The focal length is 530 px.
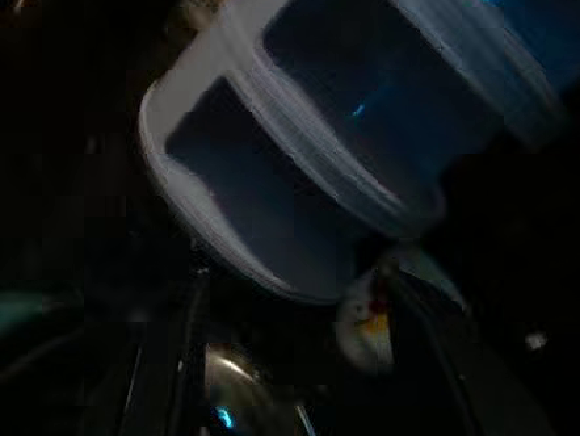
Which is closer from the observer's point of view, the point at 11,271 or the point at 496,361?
the point at 496,361

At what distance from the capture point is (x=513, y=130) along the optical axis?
0.327 metres

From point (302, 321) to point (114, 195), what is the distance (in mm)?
169

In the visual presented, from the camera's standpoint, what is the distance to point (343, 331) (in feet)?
1.379

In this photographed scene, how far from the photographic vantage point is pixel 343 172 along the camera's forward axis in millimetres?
331

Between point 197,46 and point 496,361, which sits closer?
point 496,361

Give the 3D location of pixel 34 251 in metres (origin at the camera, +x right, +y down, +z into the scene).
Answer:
(-0.133, 0.017, 0.268)

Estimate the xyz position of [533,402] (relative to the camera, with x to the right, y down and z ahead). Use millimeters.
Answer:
(35, 27, 80)

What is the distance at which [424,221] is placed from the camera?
37.0 centimetres

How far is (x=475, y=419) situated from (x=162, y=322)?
51 millimetres

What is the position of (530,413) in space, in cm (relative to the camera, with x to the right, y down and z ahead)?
(3.4, 2.7, 7.7)

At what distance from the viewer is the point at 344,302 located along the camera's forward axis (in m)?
0.431

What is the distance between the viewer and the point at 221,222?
0.386m

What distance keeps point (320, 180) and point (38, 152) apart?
7.05 inches

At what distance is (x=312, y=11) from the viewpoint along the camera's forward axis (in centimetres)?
34.1

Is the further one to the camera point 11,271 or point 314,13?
point 314,13

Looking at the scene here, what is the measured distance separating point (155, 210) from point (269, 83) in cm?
12.0

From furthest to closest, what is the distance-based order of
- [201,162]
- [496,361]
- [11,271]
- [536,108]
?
[201,162] → [536,108] → [11,271] → [496,361]

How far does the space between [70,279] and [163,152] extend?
128 millimetres

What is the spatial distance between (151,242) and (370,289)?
0.564 feet

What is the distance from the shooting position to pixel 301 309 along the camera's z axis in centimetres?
41.8

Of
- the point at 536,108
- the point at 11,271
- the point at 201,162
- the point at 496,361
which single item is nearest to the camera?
the point at 496,361

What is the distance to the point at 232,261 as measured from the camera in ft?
1.214
